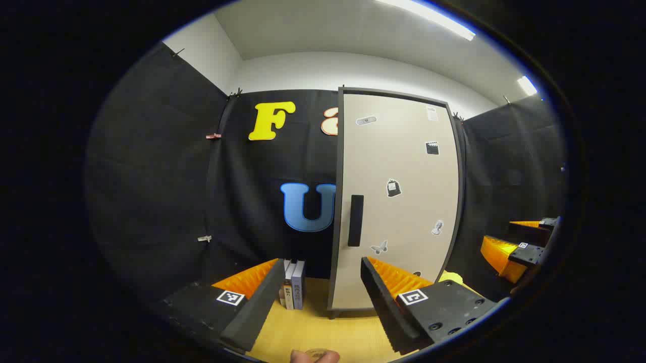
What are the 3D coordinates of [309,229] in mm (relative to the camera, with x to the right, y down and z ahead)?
(-66, 272, 828)

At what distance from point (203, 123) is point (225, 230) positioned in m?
0.738

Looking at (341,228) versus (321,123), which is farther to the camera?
(321,123)

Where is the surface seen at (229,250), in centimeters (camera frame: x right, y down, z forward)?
(-58.2, 47.2, 81.6)

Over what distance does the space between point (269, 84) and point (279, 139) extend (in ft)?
1.851

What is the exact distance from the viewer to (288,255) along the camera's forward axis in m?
0.836

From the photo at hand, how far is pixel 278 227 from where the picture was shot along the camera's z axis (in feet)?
2.769

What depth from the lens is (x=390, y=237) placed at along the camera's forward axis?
1.252 feet

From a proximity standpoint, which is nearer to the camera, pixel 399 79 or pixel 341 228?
pixel 341 228

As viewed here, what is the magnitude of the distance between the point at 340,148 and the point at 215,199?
2.698 ft

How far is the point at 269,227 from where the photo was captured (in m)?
0.840

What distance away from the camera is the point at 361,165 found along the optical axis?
15.74 inches

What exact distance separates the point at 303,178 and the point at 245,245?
0.585 metres

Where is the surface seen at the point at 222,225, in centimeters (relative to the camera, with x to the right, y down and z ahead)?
(-60.5, 28.5, 81.7)

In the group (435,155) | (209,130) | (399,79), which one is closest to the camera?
(435,155)

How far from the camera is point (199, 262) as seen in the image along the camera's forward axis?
62.9 centimetres

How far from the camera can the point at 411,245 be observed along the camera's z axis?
1.220ft

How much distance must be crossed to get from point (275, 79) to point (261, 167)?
2.603 feet

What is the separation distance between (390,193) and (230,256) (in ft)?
3.290

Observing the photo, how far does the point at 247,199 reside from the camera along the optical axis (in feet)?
2.755

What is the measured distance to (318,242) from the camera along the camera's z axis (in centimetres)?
83.0

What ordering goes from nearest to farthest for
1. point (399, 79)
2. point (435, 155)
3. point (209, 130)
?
point (435, 155) → point (209, 130) → point (399, 79)
